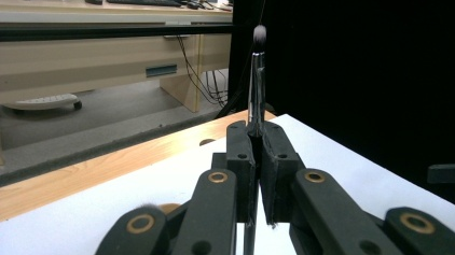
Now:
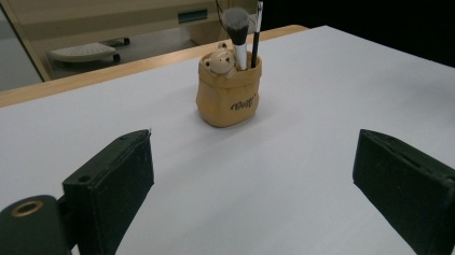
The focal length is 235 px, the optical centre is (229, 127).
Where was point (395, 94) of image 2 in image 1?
hidden
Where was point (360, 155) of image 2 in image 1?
on the gripper
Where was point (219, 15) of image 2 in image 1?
[188, 70]
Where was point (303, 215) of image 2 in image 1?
out of view
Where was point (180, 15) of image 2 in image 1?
[148, 70]
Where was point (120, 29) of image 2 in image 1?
[83, 83]
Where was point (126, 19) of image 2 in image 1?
[89, 74]
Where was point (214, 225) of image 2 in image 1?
out of view
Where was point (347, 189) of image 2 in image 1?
out of view
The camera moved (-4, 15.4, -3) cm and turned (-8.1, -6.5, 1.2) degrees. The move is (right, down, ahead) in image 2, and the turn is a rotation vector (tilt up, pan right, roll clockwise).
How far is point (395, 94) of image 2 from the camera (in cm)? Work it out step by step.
In image 1: hidden, so can't triangulate
Depth ≈ 38.6 cm
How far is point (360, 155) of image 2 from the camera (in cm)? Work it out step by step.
In image 1: it moves with the camera, so can't triangulate
Depth ≈ 9.2 cm
